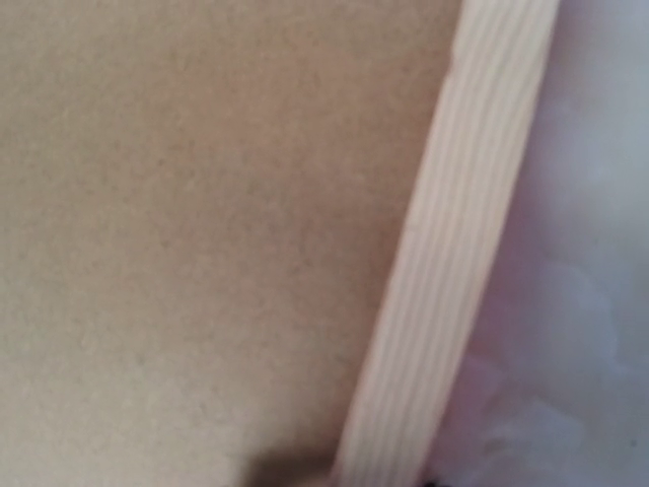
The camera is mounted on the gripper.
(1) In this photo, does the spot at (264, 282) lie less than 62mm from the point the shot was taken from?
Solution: No.
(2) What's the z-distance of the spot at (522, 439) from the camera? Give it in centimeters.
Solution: The spot at (522, 439) sits about 9.0cm away.
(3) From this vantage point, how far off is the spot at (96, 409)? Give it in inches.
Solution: It's about 4.7in away.
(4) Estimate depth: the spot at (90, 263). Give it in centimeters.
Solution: Roughly 11.7cm from the viewpoint.
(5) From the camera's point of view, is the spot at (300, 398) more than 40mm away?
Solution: Yes.
